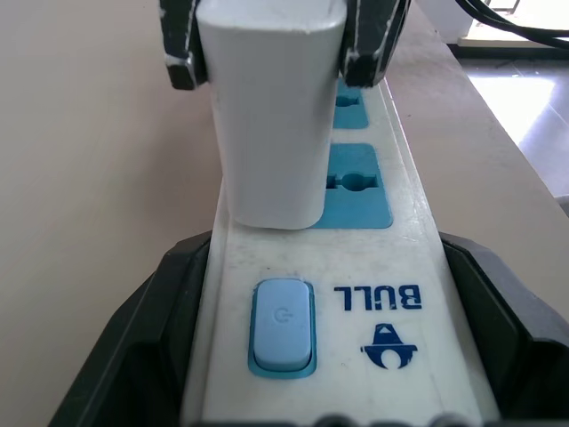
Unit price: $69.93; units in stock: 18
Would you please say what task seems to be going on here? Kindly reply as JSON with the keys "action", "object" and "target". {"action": "plugging in or unplugging", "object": "white charger", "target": "power strip"}
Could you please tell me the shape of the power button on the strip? A rounded rectangle
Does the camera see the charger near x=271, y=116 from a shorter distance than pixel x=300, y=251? yes
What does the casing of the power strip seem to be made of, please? Hard plastic
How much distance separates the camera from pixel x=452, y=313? about 3.0in
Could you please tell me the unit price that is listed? $69.93
